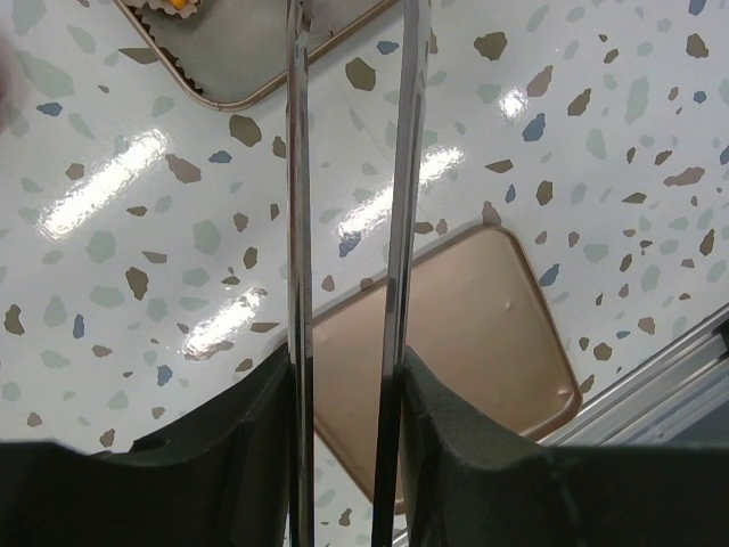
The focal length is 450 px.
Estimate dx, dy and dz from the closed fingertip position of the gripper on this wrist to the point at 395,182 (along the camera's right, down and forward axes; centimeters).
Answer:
(2.2, -8.0, 11.4)

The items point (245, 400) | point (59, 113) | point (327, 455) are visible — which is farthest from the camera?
point (327, 455)

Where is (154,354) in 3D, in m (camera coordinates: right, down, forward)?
(-0.138, 0.049, 0.281)

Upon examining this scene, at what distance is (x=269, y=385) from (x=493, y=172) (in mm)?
223

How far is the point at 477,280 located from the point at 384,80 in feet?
0.465

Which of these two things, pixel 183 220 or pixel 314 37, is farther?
pixel 183 220

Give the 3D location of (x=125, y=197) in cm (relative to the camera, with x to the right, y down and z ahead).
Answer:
(-13.7, -4.4, 24.5)

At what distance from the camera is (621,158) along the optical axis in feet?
0.961

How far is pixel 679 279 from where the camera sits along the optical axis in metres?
0.337

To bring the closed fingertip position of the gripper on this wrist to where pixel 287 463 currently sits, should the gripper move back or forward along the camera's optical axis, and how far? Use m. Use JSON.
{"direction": "back", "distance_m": 0.030}

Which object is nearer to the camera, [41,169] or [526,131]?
[41,169]

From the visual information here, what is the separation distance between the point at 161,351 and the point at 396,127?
20.2 cm

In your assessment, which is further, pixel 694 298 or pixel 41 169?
pixel 694 298

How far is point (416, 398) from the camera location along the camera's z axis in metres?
0.095

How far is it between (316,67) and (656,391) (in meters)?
0.367

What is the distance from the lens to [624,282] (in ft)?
1.077

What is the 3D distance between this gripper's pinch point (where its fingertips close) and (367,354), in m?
0.163

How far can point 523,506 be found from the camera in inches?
1.51

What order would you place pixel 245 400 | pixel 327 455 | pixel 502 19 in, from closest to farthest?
pixel 245 400, pixel 502 19, pixel 327 455

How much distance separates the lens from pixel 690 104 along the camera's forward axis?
11.34 inches

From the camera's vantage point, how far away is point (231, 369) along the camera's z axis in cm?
29.5

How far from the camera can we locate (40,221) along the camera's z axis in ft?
0.793

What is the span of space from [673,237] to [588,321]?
0.086 m

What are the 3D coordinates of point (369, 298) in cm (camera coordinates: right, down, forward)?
(-0.1, 1.4, 29.3)

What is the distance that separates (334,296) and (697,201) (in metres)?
0.268

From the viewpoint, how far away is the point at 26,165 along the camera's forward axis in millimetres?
231

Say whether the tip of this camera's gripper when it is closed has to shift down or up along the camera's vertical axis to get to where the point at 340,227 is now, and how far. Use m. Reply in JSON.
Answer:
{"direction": "up", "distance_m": 0.055}
